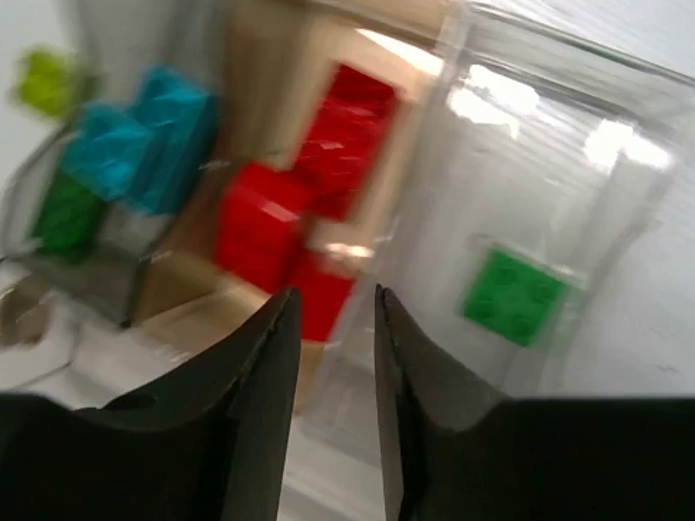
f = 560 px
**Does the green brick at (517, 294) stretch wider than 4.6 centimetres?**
no

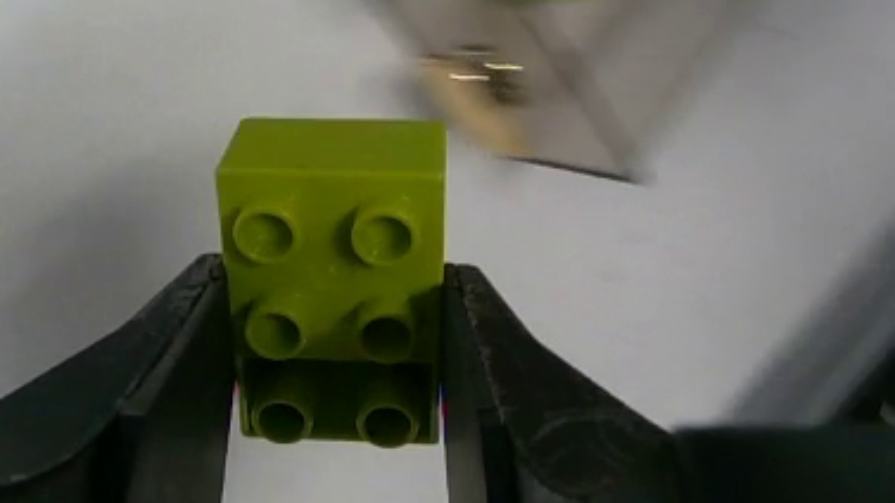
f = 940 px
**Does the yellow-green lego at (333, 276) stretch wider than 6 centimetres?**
no

